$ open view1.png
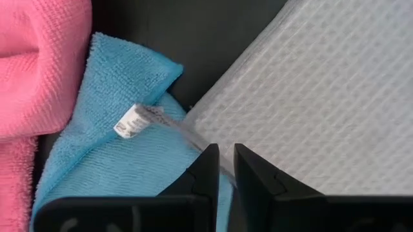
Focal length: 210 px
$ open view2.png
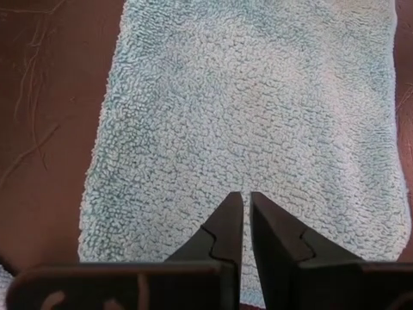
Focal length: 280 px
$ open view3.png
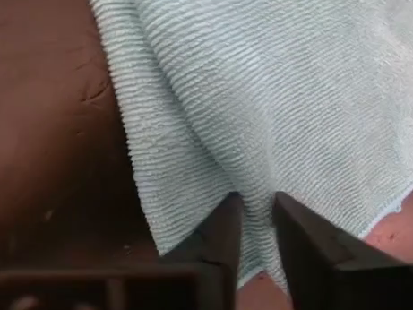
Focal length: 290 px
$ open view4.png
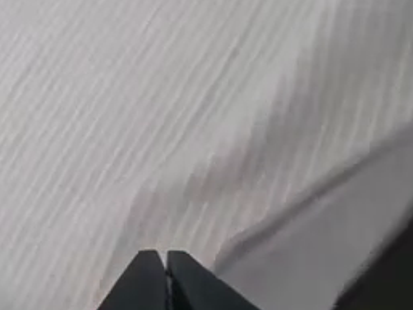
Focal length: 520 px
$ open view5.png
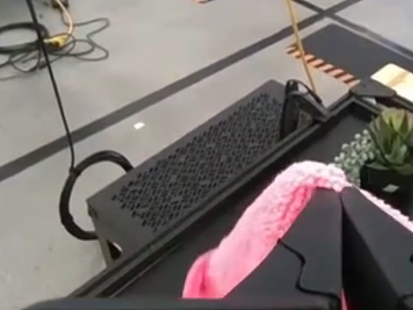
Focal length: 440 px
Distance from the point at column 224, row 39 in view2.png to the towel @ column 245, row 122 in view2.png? Around 5.0 centimetres, point to point.
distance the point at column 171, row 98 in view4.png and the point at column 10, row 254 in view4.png About 11.8 centimetres.
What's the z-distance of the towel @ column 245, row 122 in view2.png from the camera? Its depth is about 14.7 centimetres.
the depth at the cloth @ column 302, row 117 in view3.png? Around 12.3 centimetres.
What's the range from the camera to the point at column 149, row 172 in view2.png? The depth is 13.2 centimetres.
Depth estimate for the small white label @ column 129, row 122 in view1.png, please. The small white label @ column 129, row 122 in view1.png sits about 11.6 centimetres away.
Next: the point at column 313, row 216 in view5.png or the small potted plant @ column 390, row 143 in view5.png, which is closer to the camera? Pretty sure it's the point at column 313, row 216 in view5.png.
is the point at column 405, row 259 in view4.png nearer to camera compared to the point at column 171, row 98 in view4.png yes
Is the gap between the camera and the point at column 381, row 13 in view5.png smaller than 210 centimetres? no
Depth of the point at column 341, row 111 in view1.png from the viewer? About 13.7 centimetres.
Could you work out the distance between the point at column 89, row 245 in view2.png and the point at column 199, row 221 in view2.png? It comes to 4.8 centimetres.
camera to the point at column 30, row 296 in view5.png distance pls Looks like 141.4 centimetres.
